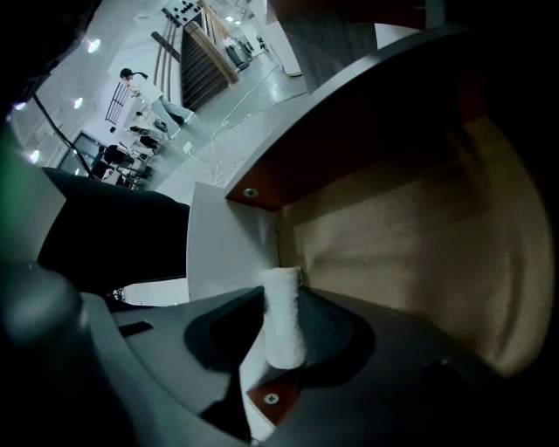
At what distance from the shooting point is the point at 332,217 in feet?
0.34

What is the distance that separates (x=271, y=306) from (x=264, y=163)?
11.9cm

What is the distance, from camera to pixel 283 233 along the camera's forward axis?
140mm

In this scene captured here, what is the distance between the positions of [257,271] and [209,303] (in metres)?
0.06

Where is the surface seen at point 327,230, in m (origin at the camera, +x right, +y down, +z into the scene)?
(0.036, 0.006, 0.106)

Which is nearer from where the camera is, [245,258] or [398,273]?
[398,273]

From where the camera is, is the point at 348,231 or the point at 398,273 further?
the point at 348,231

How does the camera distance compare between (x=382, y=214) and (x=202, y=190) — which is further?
(x=202, y=190)

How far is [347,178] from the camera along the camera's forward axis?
9.5 centimetres

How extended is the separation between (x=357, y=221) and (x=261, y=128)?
1138 millimetres

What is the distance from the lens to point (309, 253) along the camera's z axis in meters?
0.12

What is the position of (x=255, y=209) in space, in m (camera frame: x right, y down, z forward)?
(-0.029, -0.014, 0.136)

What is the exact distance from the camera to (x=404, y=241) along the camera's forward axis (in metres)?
0.06

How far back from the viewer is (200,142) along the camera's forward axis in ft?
4.12

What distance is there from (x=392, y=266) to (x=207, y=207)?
14.8 cm

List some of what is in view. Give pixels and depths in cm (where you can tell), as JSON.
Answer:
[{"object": "open desk drawer", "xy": [410, 236]}, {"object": "small white roll", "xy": [281, 306], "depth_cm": 11.0}]

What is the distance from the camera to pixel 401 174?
6.7 cm

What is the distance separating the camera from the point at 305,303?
0.09 metres
